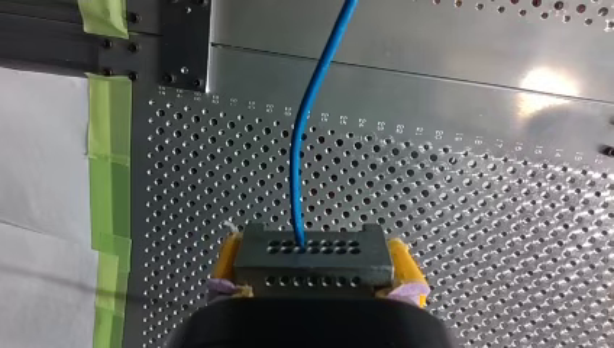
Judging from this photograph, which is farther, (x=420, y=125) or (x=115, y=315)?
(x=115, y=315)

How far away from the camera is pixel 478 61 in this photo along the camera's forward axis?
1.399 feet

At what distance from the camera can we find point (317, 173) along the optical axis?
1.595 feet

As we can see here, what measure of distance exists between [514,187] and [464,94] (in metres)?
0.112

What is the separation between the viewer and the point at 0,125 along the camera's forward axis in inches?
20.31

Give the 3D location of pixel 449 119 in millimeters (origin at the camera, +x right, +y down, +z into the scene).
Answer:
(144, -68, 446)

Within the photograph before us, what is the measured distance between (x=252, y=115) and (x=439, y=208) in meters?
0.226

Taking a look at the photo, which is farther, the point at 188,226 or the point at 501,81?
the point at 188,226

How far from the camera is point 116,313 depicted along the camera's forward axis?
0.570 meters

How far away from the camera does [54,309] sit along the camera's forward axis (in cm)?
58.9

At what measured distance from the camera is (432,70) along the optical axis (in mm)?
434

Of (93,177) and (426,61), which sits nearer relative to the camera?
(426,61)

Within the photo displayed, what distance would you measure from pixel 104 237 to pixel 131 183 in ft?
0.271

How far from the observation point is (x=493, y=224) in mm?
473

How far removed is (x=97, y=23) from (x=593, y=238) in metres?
0.571

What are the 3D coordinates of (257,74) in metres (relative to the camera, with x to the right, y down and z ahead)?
(-0.054, -0.117, 0.457)

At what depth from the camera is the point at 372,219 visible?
48.9 centimetres

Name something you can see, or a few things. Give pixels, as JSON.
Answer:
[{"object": "connector", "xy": [312, 251]}]
